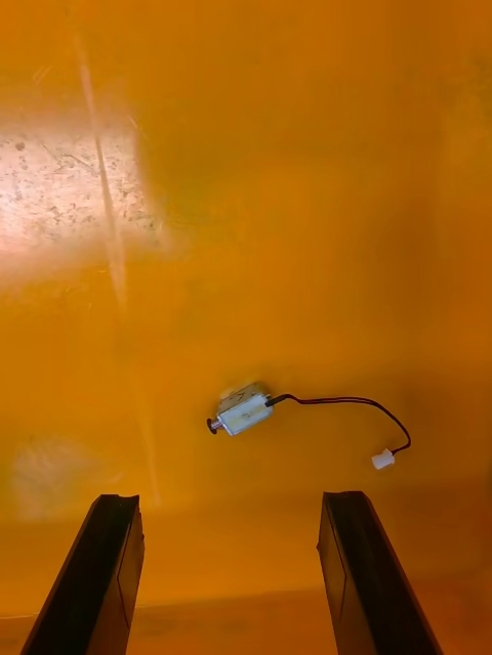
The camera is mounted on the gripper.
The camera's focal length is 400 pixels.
i need the depth for pixel x=363, y=475
(Unit: millimetres)
Approx. 178 mm.

Please determine how far apart pixel x=413, y=472 and pixel x=73, y=257 are. (Unit: millimetres)
Approx. 170 mm.

Need depth of pixel x=464, y=407 from the camera. (Unit: millimetres)
Approx. 171 mm.

What's the depth to pixel x=413, y=472 (millimetres)?
Approx. 178 mm.

